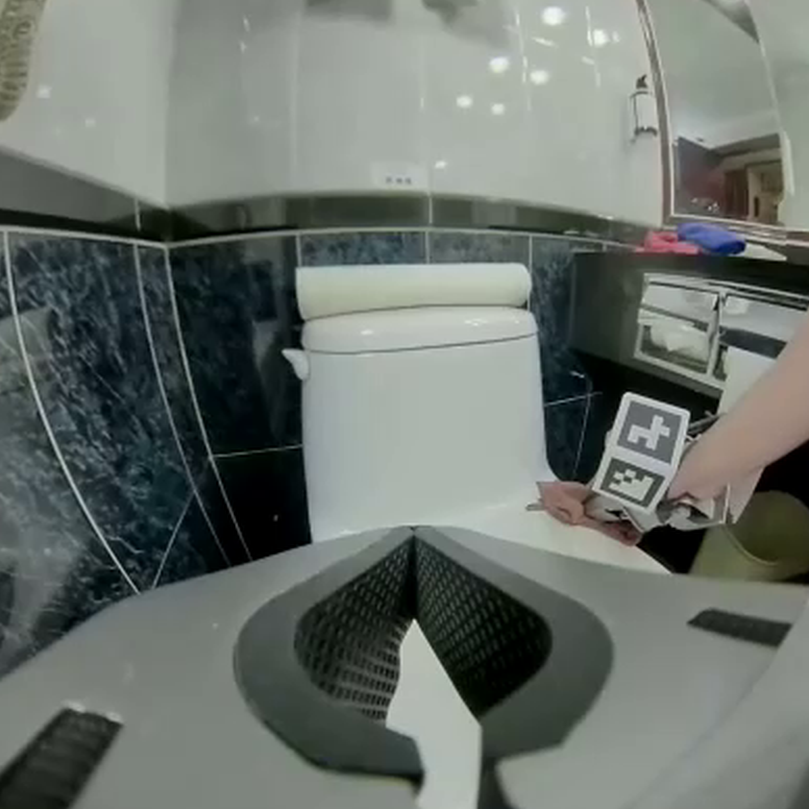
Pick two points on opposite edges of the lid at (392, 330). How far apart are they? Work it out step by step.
Real span ≈ 34.0 cm
Edge pixels: (302, 336), (533, 321)
Span in the image = sqrt((533 - 302)^2 + (336 - 321)^2) = 231 px
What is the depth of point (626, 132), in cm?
59.5
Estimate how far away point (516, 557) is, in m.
0.080
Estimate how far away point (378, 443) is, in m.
0.420
